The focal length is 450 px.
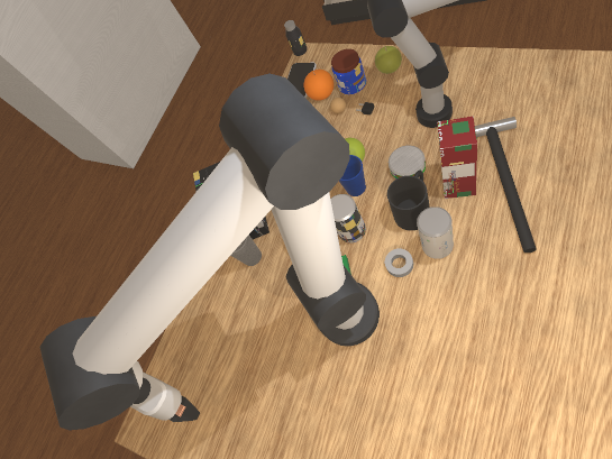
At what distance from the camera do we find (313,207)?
54.7 cm

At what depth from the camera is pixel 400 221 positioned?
996mm

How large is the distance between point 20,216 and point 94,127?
0.80 metres

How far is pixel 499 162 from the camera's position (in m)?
1.00

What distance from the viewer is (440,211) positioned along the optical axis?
0.89 metres

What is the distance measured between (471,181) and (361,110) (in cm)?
37.8

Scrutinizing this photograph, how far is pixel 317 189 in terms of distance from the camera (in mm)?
496

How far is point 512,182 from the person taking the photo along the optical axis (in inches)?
38.18

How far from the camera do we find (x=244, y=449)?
3.047 ft

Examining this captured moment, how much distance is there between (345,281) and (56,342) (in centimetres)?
43.9

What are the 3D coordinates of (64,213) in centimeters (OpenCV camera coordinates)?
(-126.5, -8.3, 238.3)

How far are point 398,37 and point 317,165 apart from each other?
0.55m

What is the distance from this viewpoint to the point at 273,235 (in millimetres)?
1128

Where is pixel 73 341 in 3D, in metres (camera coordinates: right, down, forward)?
(-0.309, 0.149, 0.605)

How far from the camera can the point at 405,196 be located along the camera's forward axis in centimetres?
103.9

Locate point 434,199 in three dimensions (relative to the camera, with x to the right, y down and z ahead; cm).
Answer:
(29.3, -7.0, 103.5)

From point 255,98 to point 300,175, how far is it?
0.09 meters
